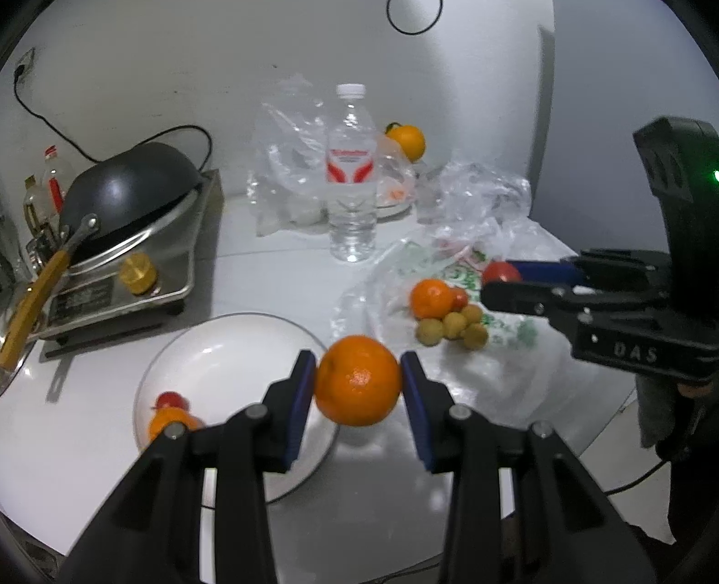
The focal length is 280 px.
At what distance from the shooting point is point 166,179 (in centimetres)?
32.9

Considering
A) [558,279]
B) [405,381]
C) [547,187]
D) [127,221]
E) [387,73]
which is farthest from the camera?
[547,187]

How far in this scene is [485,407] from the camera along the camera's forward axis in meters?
0.207

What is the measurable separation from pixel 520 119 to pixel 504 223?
2.155 feet

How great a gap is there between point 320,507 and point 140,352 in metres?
0.252

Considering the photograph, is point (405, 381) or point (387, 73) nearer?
point (405, 381)

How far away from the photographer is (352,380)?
0.103 meters

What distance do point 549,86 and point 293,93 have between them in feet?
2.970

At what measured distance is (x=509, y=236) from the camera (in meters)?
0.344

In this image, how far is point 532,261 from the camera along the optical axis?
0.155 meters

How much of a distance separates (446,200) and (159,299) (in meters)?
0.352

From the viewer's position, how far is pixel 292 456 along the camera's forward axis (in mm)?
70

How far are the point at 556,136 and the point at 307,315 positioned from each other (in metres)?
0.701

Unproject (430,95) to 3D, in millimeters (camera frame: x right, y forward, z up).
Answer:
(186, 575, 506)

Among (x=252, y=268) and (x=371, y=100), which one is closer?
(x=252, y=268)

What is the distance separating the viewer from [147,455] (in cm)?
5.0

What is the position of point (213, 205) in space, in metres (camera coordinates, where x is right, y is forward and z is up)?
(-0.329, 0.551, 0.195)

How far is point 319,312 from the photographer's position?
0.301 m

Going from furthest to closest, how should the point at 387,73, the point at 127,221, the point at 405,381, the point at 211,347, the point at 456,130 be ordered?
the point at 456,130
the point at 387,73
the point at 127,221
the point at 211,347
the point at 405,381

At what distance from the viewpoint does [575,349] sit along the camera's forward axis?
0.087m

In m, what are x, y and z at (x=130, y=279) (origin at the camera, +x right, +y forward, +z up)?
(-0.217, 0.200, 0.011)

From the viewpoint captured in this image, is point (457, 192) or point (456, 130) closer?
point (457, 192)
